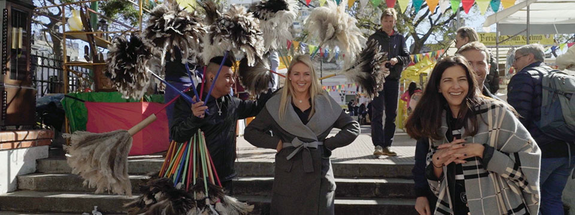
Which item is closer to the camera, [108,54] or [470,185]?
[470,185]

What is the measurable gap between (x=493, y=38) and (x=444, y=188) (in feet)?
74.6

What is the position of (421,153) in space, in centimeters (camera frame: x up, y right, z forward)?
(-26, 74, 241)

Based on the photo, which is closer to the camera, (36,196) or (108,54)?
(108,54)

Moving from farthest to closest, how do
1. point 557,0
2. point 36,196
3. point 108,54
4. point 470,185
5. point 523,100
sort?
1. point 557,0
2. point 36,196
3. point 523,100
4. point 108,54
5. point 470,185

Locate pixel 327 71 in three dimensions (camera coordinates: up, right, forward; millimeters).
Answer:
(490, 552, 5922)

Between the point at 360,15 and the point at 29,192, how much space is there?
18.1 metres

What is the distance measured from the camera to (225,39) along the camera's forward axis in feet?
8.62

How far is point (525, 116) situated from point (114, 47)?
9.18 ft

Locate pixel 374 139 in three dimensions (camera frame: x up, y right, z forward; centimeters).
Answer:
(-39, 105, 525)

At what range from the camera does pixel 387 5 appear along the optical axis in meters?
5.91

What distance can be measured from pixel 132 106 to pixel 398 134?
22.4ft

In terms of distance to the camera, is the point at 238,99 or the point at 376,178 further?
the point at 376,178

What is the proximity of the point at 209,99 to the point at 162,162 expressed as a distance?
223cm

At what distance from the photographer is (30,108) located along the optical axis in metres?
5.58

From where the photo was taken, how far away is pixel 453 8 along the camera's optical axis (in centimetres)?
633

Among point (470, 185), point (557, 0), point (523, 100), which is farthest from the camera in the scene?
point (557, 0)

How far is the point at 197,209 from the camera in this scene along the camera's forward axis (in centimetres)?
261

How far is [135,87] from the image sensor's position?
8.46ft

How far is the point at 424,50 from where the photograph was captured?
30484 millimetres

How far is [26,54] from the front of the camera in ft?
18.9

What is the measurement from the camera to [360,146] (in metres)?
6.77

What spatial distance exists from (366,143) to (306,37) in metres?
4.49
